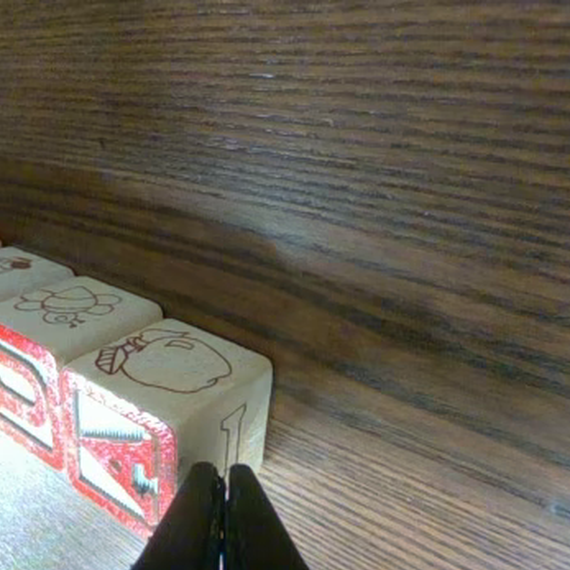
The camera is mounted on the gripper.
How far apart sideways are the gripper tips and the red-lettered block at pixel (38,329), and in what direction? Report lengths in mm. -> For the red-lettered block at pixel (38,329): 38 mm to the left.
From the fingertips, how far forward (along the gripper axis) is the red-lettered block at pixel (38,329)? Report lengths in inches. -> I'd say 1.0 in.
